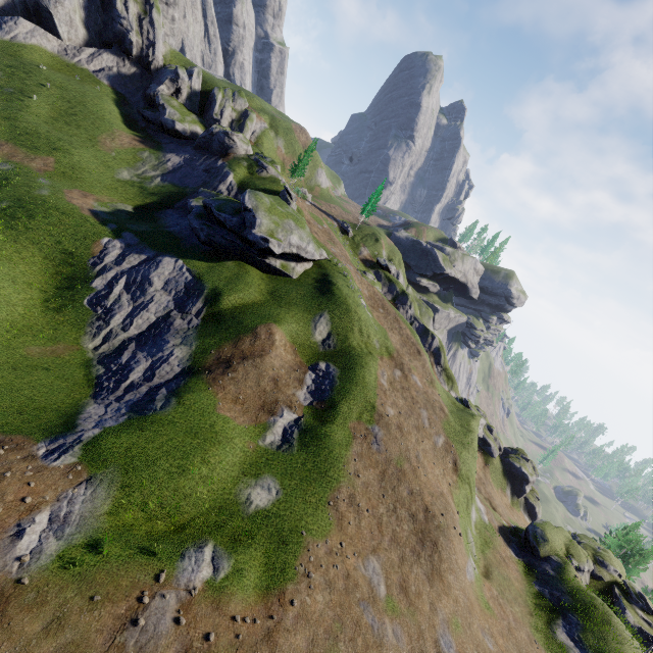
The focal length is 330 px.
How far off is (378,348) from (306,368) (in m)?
10.4

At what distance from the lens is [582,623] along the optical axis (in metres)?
25.0

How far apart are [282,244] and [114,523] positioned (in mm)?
27611

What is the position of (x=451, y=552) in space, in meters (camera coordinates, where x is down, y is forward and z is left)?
(15.57, 22.50, -8.61)

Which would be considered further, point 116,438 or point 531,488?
point 531,488

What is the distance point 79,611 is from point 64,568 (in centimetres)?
177

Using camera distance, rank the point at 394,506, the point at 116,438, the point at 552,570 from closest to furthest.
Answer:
the point at 116,438, the point at 394,506, the point at 552,570

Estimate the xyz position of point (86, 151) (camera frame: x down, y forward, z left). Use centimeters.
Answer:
(-2306, 4303, 3167)

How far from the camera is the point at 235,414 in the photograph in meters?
24.0

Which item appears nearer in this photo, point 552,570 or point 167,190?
point 552,570

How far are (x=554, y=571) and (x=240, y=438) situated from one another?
31552 millimetres

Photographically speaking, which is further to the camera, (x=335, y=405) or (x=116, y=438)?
(x=335, y=405)

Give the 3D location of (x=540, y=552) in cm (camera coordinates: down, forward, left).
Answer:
(2219, 3206, -2099)

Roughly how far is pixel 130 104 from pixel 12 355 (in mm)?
51147

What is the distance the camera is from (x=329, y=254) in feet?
151

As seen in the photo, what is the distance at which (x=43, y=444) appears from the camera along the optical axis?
58.4ft

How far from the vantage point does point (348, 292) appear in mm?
39000

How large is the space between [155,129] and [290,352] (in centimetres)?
4870

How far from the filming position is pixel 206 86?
6188cm

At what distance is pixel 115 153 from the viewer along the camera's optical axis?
4641 centimetres

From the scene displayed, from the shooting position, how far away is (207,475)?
1931cm

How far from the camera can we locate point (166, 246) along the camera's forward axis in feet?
116

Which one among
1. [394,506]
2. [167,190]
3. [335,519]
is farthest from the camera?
[167,190]
